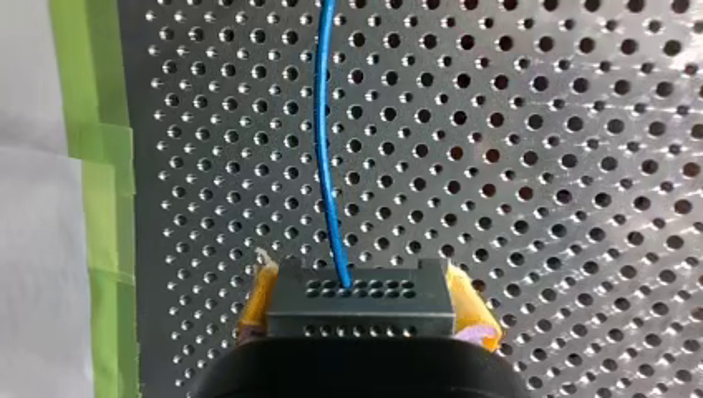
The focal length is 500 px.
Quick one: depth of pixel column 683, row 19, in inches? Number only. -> 9.6
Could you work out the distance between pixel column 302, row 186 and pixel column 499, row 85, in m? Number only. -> 0.131
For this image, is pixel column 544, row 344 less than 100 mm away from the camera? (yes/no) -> no
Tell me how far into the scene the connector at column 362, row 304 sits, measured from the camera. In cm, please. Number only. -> 10.6
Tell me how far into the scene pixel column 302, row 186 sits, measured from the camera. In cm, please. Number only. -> 31.5
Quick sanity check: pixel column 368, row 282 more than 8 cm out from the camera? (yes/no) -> yes
